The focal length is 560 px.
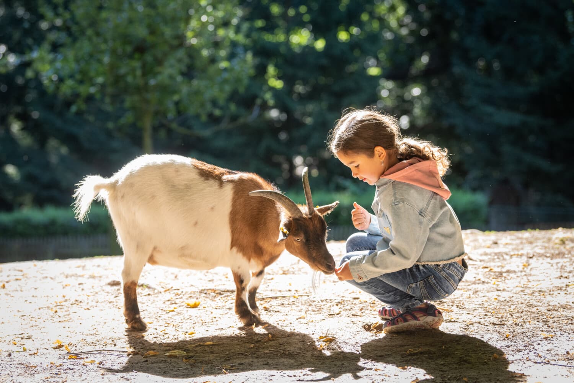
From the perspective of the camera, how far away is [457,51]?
2286cm

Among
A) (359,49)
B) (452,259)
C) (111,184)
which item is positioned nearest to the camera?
(452,259)

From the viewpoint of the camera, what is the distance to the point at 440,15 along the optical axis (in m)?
23.7

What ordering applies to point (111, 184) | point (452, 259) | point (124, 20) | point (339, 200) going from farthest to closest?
point (339, 200), point (124, 20), point (111, 184), point (452, 259)

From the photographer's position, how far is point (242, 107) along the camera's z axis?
20.6 meters

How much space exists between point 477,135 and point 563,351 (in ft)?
60.2

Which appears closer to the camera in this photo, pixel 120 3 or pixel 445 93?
pixel 120 3

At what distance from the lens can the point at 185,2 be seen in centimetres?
1236

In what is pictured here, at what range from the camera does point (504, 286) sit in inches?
201

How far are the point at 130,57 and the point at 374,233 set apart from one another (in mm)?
9783

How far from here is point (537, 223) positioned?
68.4 feet

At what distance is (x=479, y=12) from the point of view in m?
21.4

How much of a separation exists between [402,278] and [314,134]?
53.2ft

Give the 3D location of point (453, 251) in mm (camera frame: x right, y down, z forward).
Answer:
(1051, 379, 3537)

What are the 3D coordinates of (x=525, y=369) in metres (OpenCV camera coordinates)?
(1.31, 0.97, 3.07)

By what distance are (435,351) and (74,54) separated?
1091 cm

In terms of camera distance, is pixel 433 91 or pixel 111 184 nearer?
pixel 111 184

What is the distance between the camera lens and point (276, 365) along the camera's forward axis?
3336mm

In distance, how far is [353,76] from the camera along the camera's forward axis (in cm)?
2048

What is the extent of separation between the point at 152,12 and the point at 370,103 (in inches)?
435

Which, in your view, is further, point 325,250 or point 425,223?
point 325,250

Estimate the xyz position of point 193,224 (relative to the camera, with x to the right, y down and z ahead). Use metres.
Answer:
(-0.74, 0.26, 4.41)

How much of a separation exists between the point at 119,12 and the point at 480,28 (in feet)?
49.3
